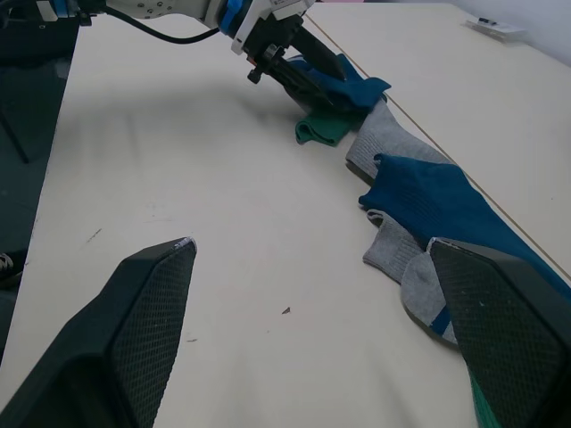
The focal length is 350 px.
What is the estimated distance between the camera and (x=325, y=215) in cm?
29.3

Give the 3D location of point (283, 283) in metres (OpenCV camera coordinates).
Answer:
(-0.002, 0.049, 0.242)

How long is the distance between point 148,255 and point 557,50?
807mm

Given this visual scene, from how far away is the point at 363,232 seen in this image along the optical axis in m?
0.283

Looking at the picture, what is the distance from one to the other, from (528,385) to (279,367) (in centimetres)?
15.8

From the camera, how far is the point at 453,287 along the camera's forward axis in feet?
0.299

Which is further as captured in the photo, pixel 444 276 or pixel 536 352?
pixel 444 276

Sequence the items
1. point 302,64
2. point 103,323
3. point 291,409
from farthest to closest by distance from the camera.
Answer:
point 302,64, point 291,409, point 103,323

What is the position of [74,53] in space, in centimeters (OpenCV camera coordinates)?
(-28.2, -21.3, 45.9)

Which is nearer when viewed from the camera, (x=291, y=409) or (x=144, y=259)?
(x=144, y=259)

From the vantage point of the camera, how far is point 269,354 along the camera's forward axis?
0.207 m

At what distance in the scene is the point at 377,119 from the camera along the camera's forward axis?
35.7 cm

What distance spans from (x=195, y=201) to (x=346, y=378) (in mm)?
175

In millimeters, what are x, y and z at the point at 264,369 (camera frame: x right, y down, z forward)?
(-12, 91, 200)

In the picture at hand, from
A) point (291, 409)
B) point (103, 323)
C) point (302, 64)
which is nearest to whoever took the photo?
point (103, 323)

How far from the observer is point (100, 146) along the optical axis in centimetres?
33.2

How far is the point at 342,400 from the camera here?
19.3 centimetres

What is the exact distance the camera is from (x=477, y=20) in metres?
0.703

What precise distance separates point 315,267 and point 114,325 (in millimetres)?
202

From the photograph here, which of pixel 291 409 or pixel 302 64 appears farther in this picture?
pixel 302 64

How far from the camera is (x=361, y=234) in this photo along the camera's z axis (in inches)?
11.12

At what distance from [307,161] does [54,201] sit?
220mm
